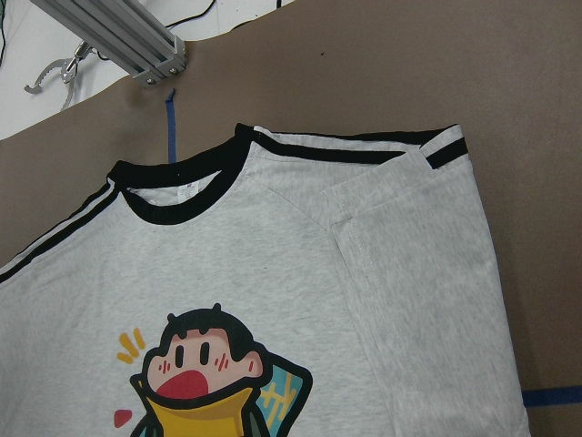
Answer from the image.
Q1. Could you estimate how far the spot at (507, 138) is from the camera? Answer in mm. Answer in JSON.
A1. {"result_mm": 322}

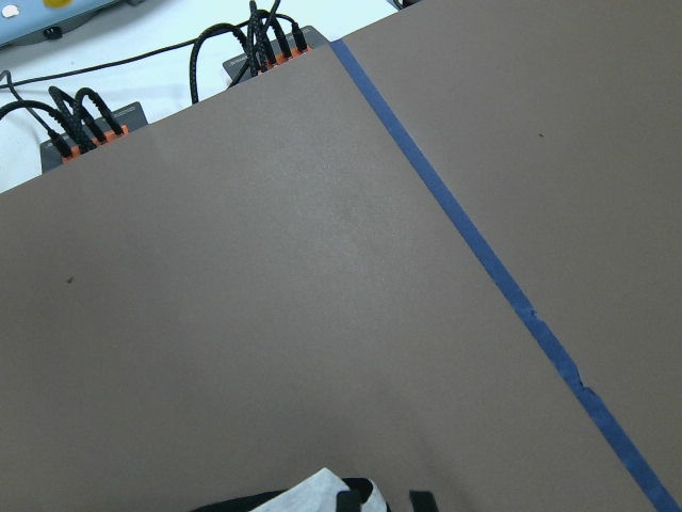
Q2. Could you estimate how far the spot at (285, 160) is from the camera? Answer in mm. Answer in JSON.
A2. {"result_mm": 311}

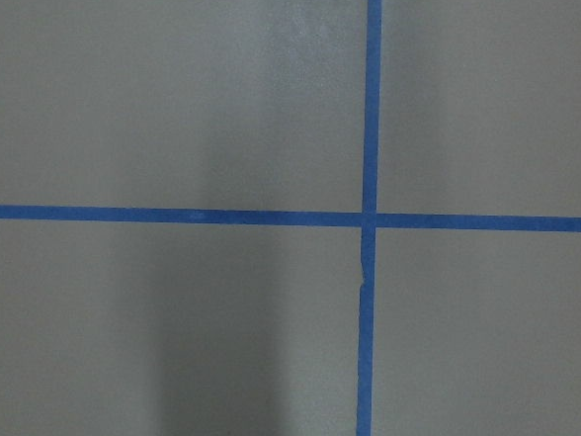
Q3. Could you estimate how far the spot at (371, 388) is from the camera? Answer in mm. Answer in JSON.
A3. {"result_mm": 315}

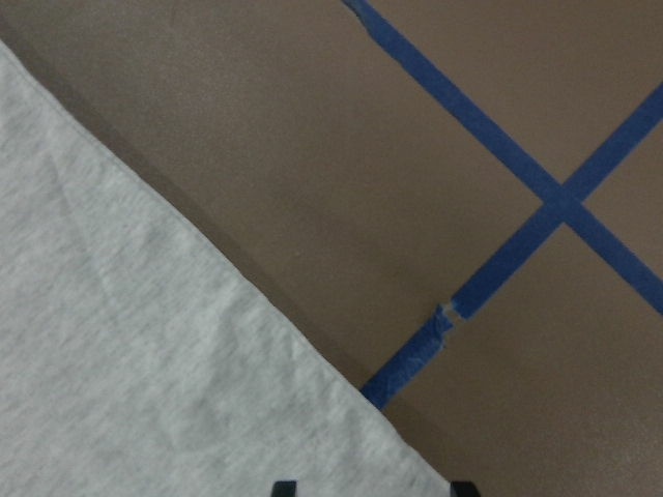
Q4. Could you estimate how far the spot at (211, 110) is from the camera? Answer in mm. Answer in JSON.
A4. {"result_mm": 188}

